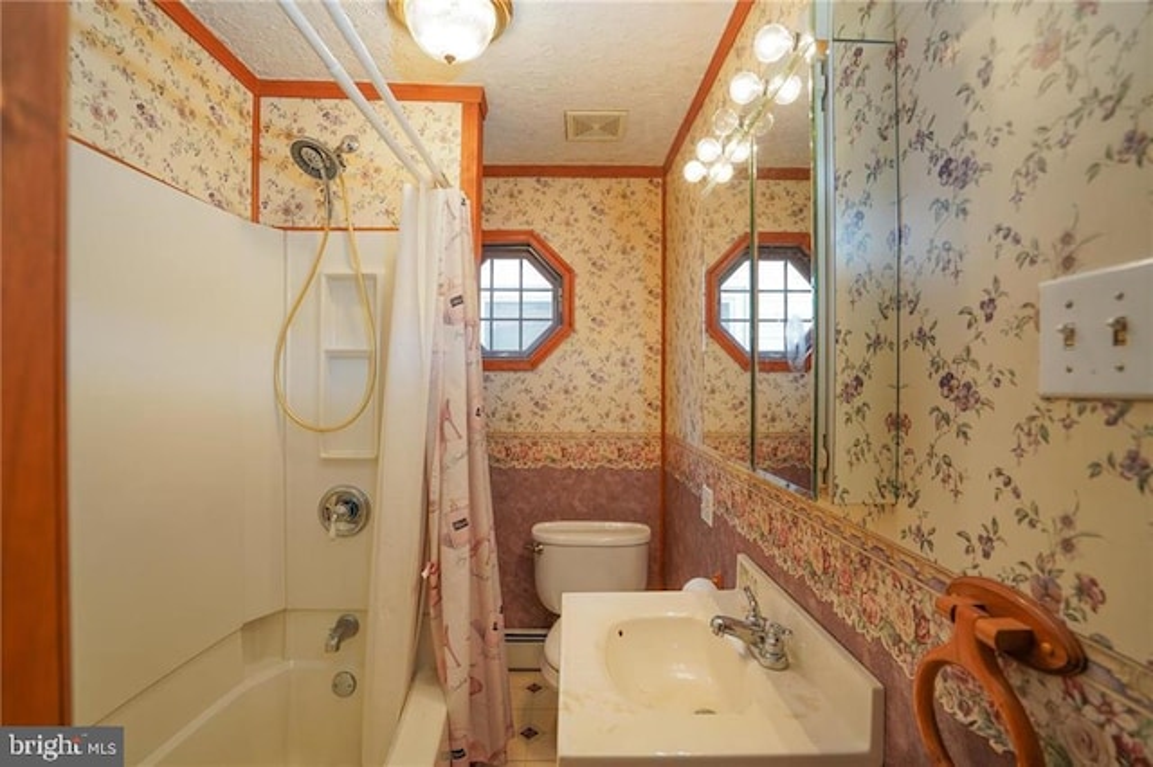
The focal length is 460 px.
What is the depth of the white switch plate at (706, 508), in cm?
150.5
